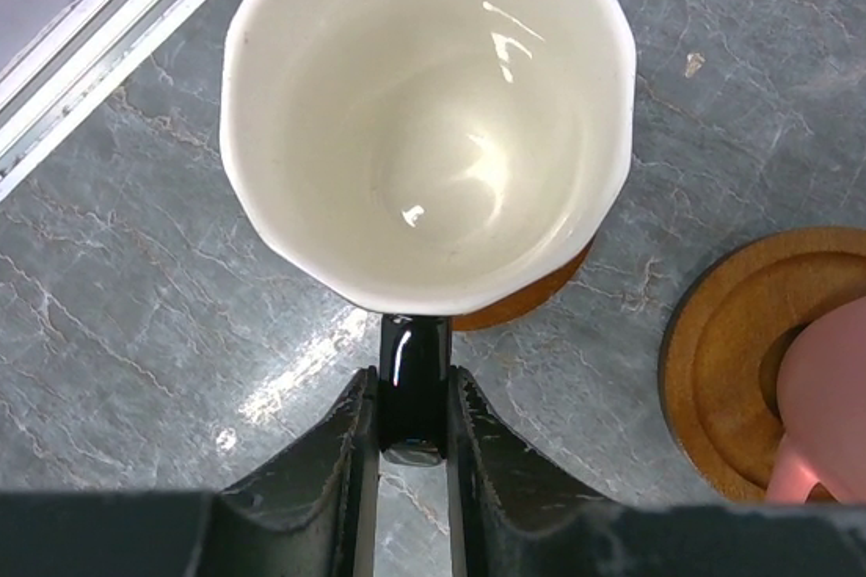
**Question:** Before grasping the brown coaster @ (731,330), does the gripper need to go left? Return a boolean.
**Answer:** False

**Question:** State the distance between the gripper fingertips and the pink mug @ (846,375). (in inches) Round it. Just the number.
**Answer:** 5

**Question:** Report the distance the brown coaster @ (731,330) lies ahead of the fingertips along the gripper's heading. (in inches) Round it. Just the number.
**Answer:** 2

